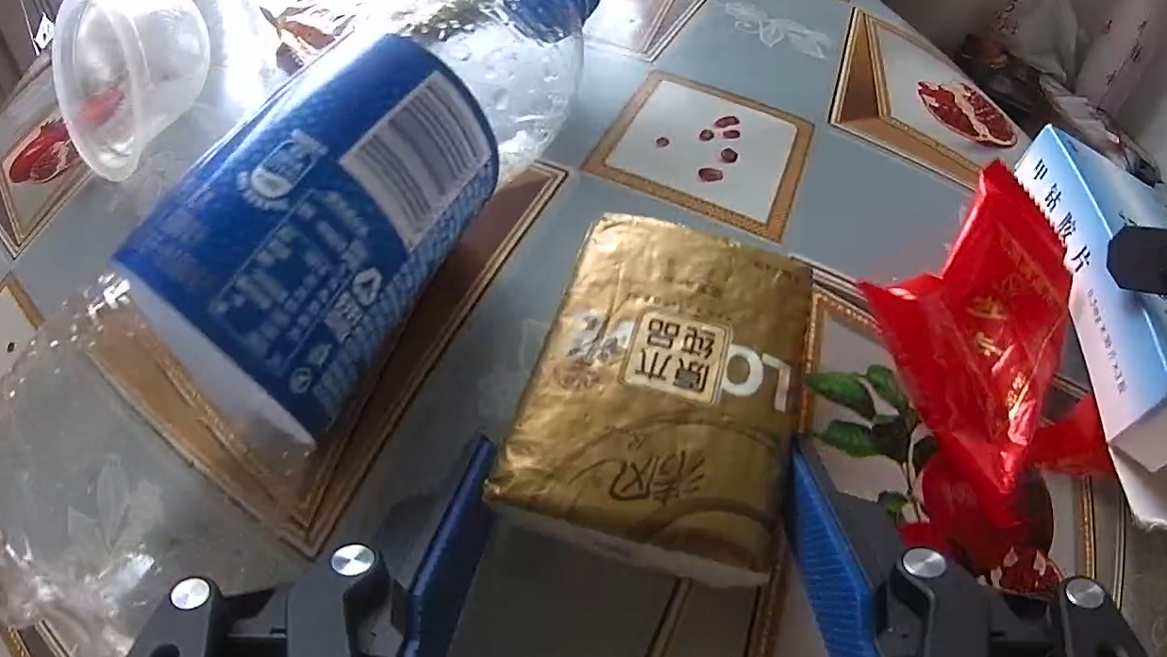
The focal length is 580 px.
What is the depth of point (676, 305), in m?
0.117
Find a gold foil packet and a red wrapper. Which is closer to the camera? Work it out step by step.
Gold foil packet: at (647, 446), depth: about 10.1 cm
Red wrapper: at (972, 335), depth: about 13.5 cm
Compare the depths: 10.1 < 13.5
Closer to the camera: gold foil packet
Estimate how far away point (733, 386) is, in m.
0.108
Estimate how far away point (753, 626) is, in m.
0.107
